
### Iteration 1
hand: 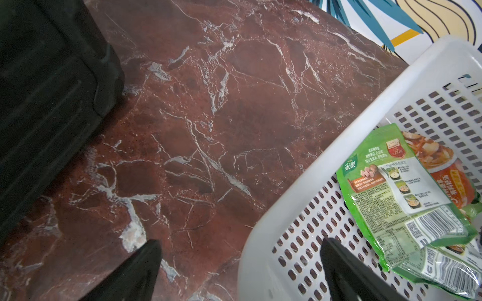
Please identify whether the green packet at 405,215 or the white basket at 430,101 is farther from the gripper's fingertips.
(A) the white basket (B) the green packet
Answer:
(A)

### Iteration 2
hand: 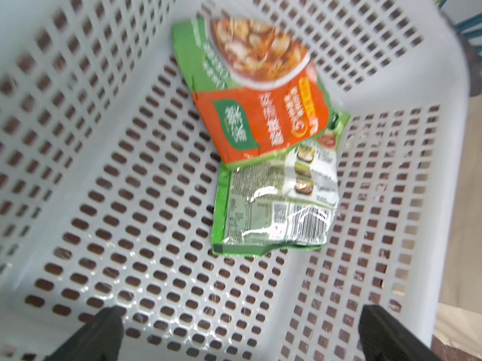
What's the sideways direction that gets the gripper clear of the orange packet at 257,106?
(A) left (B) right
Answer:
(A)
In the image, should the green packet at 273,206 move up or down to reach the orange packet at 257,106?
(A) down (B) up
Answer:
(B)
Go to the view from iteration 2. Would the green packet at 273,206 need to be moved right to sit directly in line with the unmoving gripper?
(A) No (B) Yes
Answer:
(A)
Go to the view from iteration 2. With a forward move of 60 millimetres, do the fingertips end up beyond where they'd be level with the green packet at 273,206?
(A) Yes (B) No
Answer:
(B)
